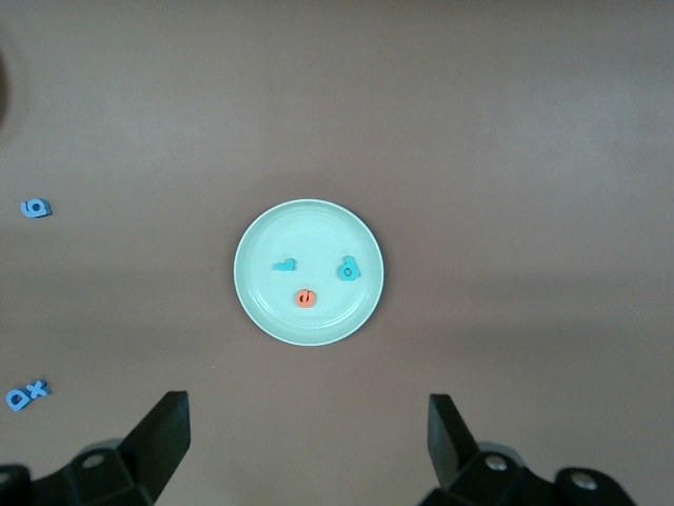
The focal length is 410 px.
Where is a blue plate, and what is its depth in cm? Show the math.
Location: (308, 263)
Edges: (234, 272), (383, 272)
Size in the image = 383 − 234 = 149 px
Real size ≈ 19.9 cm
Depth = focal length × real size ÷ size in the image = 410 × 19.9 ÷ 149 = 54.8 cm
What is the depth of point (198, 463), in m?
0.618
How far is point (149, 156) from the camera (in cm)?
54.4
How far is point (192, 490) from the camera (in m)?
0.627
